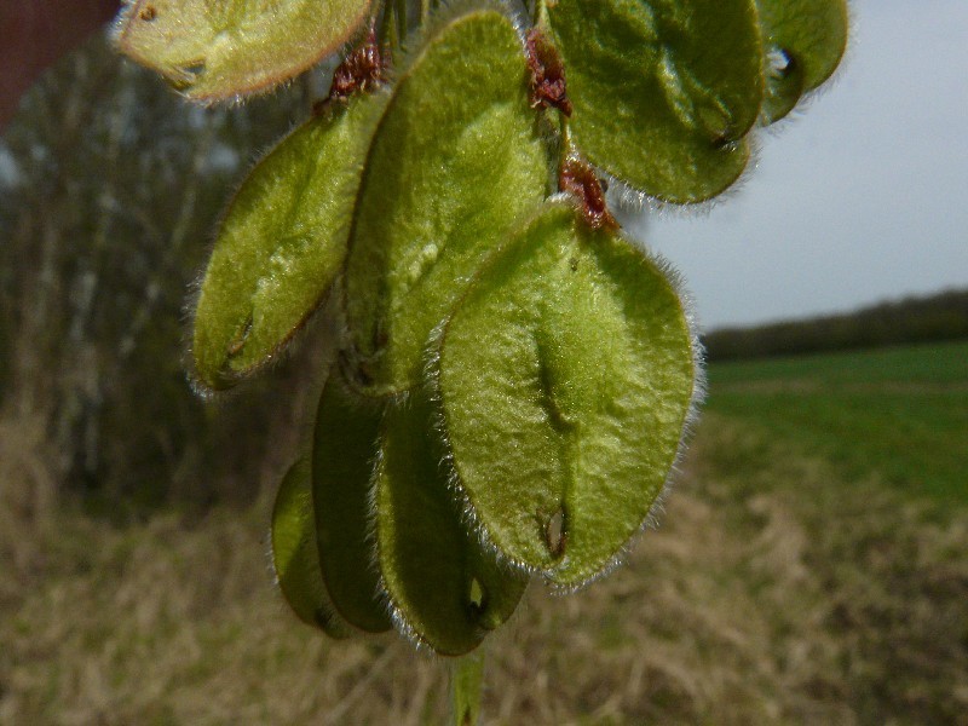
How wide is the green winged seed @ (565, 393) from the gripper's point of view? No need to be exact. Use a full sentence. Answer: To fit around the green winged seed @ (565, 393), the fingers should spread 0.01 meters.
